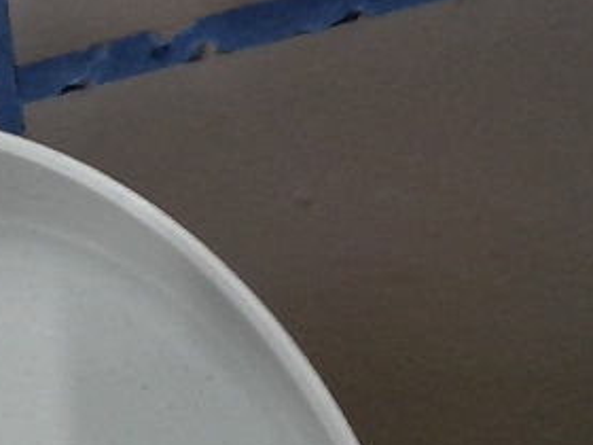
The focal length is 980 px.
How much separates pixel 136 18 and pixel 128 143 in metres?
0.030

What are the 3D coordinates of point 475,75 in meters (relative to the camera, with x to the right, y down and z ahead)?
(0.037, -0.030, 0.199)

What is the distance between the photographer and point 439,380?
20.4 cm

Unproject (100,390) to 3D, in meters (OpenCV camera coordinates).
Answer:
(-0.038, 0.033, 0.194)

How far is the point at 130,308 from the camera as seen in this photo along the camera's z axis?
0.619 ft

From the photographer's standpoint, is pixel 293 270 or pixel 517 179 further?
pixel 293 270

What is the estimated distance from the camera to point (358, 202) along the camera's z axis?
0.691ft

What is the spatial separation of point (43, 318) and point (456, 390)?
8.5cm

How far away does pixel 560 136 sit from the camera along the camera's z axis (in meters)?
0.192

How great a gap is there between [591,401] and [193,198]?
0.326ft

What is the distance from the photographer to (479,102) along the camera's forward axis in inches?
7.82

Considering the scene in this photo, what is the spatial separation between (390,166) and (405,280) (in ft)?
0.080

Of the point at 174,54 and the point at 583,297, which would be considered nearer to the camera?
the point at 583,297

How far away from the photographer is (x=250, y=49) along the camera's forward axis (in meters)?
0.222

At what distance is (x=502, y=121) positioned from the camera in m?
0.197

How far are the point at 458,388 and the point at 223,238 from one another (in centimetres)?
6.4

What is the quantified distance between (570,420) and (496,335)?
0.072 feet

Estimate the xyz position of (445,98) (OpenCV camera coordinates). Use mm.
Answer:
(31, -26, 202)

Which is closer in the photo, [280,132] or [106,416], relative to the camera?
[106,416]

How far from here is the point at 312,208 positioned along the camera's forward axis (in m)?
0.216

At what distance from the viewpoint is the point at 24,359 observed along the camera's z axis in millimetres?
201
